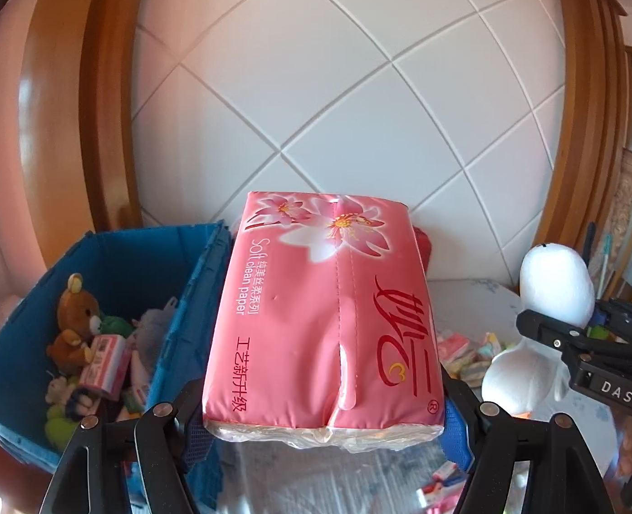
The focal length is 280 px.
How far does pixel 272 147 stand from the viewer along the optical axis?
738 millimetres

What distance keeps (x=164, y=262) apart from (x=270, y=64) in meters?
0.592

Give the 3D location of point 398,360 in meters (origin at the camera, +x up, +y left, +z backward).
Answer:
(-0.031, -0.025, -0.077)

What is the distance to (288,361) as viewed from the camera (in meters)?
0.076

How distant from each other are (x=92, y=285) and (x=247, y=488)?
1.933 ft

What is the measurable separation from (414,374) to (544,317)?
0.125 m

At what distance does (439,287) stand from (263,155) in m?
0.765

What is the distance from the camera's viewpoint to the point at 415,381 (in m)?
0.074

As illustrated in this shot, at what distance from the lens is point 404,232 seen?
0.117m

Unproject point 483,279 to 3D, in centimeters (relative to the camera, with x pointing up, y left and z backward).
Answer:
(-8.4, -71.8, -103.7)

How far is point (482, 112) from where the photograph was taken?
721 mm

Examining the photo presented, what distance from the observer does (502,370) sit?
0.144 metres

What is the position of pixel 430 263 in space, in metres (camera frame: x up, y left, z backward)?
(-0.019, -0.428, -0.985)

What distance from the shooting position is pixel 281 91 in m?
0.663

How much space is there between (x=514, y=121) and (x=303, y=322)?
110.1 centimetres

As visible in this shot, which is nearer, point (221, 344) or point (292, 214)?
point (221, 344)

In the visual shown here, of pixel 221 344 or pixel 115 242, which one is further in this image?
pixel 115 242

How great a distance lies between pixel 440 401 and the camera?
0.234ft

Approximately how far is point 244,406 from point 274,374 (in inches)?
0.50

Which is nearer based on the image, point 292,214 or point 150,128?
point 292,214

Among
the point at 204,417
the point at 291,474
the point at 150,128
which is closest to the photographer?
the point at 204,417

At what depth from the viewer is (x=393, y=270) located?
0.099 meters

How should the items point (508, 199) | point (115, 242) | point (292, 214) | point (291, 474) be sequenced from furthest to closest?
point (508, 199), point (115, 242), point (291, 474), point (292, 214)
